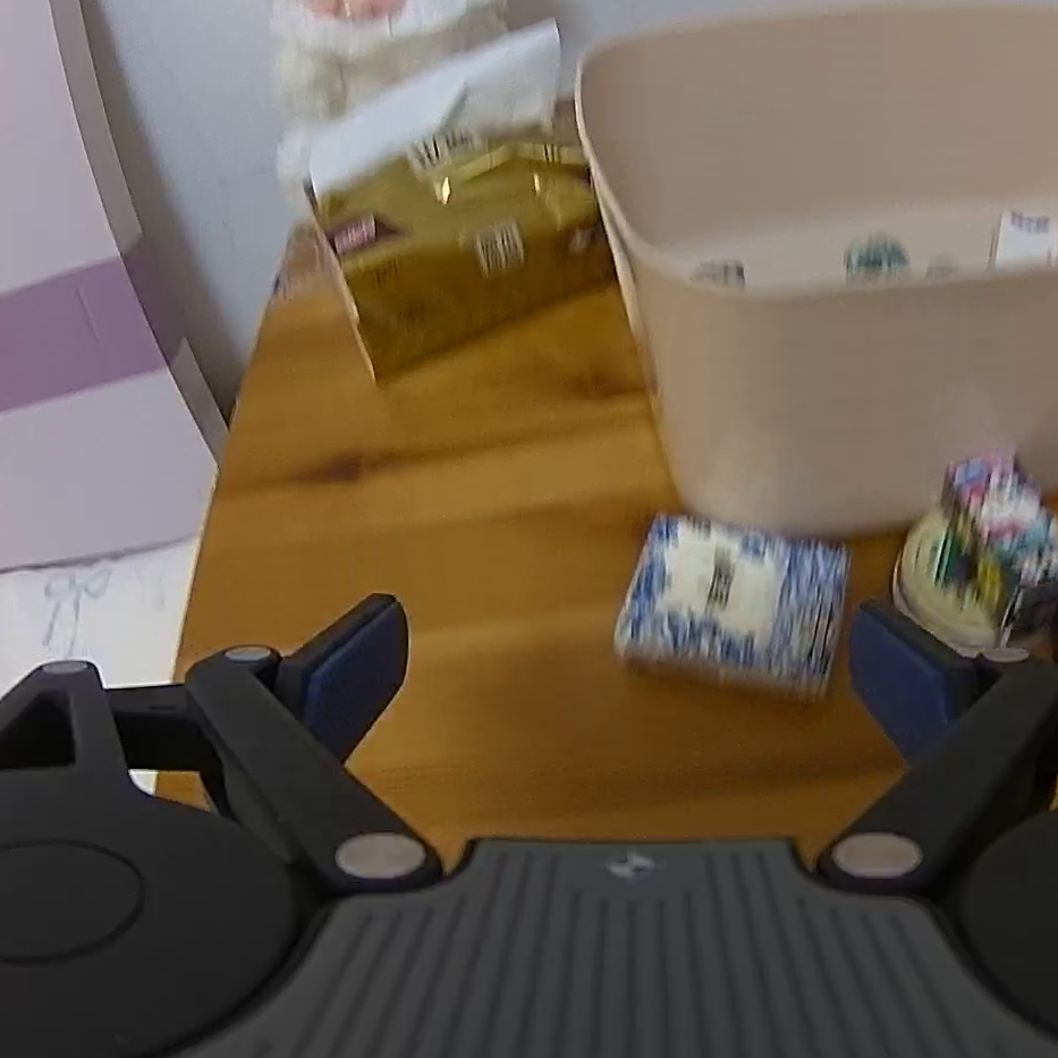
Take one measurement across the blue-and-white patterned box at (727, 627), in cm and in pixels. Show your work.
Physical size ≈ 4.9 cm
Edges: (718, 681), (746, 530)
Size in the image = √((746 − 718)² + (681 − 530)²) = 154 px
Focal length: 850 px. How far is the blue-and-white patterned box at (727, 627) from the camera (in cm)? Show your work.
Distance from the camera = focal length × physical size ÷ size in the image = 850 × 4.9 ÷ 154 = 27.0 cm
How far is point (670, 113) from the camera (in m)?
0.361
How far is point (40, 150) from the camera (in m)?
0.444
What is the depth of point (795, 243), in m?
0.408
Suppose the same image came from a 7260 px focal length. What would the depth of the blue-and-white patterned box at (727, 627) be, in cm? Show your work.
Distance from the camera = focal length × physical size ÷ size in the image = 7260 × 4.9 ÷ 154 = 231.0 cm
